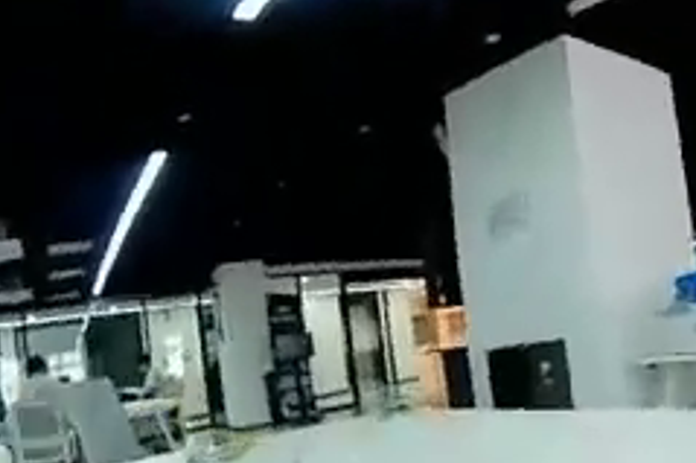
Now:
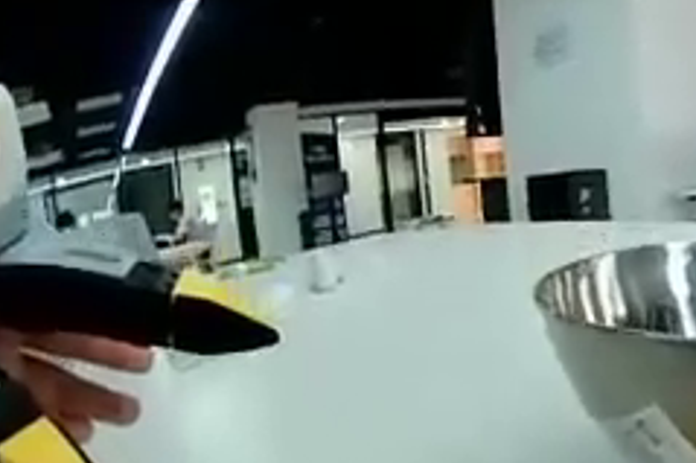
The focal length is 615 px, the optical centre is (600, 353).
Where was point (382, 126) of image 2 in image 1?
[345, 287]
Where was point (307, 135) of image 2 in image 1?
[272, 295]
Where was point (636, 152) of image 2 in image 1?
[593, 322]
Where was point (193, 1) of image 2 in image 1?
[161, 157]
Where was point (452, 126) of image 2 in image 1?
[414, 287]
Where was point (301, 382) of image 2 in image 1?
out of view
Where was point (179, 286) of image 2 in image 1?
out of view
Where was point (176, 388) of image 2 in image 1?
out of view
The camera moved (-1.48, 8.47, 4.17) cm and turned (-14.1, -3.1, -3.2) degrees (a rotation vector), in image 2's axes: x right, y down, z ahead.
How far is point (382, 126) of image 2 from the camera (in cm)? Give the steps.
Match in image 1: (345, 287)
Lens distortion: too large to triangulate
Estimated depth ≈ 555.5 cm
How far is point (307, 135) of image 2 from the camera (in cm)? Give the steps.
Match in image 1: (272, 295)
Lens distortion: too large to triangulate
Estimated depth ≈ 563.7 cm
